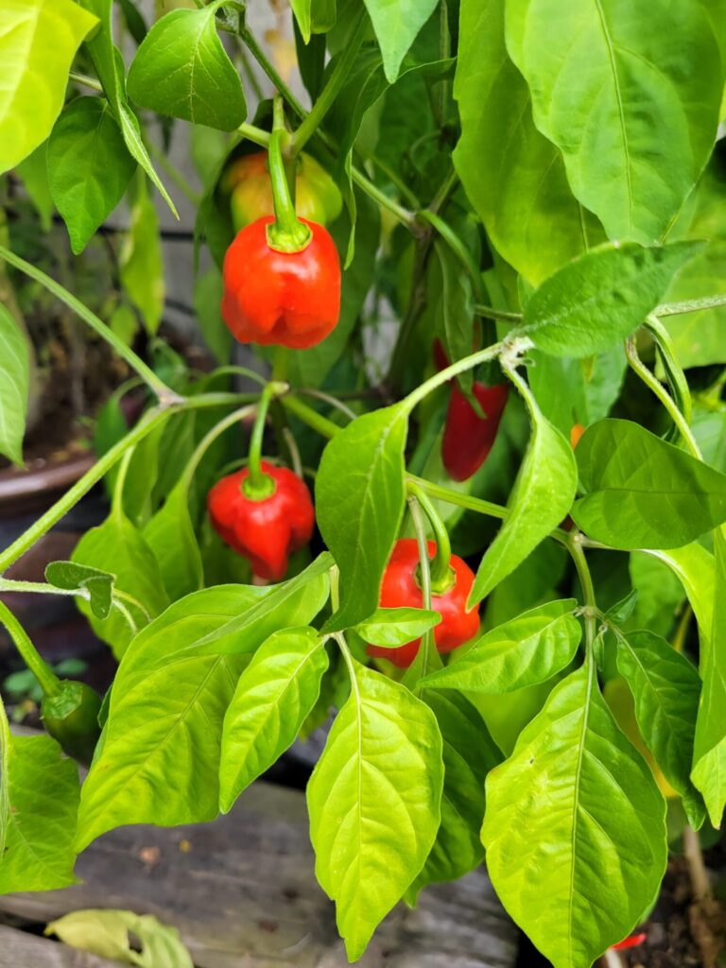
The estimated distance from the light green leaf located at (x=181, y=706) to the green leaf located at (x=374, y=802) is 2.4 inches.
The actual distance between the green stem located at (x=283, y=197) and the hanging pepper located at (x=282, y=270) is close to 0.9 inches.
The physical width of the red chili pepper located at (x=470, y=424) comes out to 0.8 inches.
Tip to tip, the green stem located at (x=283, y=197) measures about 1.7 inches.
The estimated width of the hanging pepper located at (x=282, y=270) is 1.3 inches.
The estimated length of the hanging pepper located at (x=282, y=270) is 2.9 inches.
